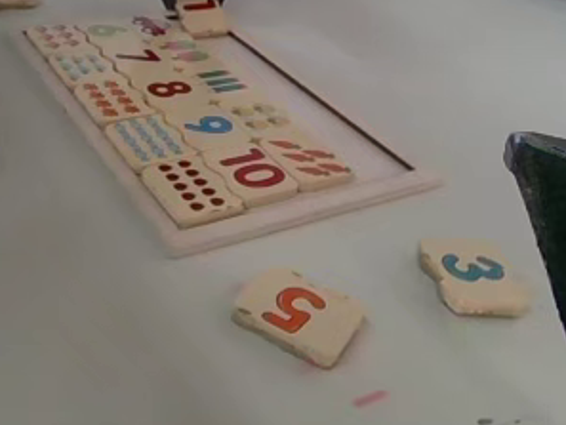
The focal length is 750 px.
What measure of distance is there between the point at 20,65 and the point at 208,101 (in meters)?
0.097

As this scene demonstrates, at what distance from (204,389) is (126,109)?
151mm

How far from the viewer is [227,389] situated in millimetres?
212

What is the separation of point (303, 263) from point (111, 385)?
84mm

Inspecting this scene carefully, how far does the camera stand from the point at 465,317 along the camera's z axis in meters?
0.255

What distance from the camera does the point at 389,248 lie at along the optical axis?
277mm

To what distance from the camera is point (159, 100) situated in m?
0.332

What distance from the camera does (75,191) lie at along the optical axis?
0.272 meters

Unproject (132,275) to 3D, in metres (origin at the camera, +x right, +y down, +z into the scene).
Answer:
(-0.049, 0.020, 0.242)

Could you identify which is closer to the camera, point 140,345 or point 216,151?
point 140,345

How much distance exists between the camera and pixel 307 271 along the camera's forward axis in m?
0.260

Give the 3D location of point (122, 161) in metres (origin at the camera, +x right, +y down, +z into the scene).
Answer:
(-0.064, -0.020, 0.291)

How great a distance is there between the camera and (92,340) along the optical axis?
0.217 metres

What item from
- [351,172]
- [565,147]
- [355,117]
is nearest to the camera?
[565,147]

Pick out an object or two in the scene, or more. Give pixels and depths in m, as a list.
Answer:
- pale table (561,117): 0.387 m
- puzzle board (229,147): 0.308 m

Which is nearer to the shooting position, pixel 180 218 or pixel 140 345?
pixel 140 345

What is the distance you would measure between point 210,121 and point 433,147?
10.0 cm

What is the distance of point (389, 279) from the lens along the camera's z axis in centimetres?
26.4
